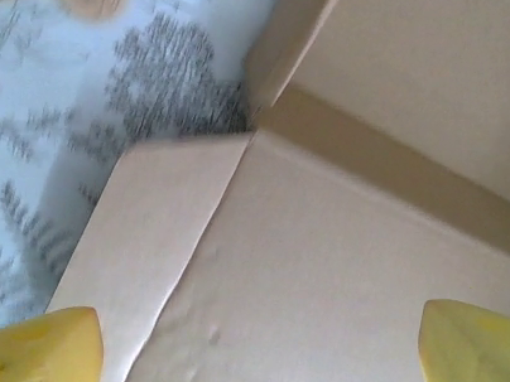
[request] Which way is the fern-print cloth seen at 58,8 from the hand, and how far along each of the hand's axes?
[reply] That's 8.0 cm to the left, 3.7 cm up and 13.1 cm forward.
